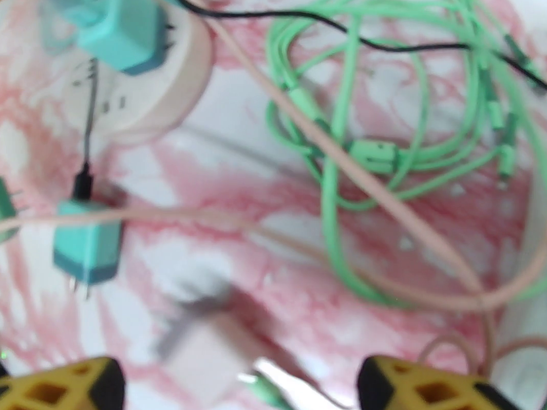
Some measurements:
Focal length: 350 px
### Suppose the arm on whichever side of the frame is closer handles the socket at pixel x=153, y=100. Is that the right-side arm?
No

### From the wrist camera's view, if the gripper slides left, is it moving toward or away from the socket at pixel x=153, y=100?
Toward

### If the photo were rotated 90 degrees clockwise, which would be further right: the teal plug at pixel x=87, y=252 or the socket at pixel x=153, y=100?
The socket

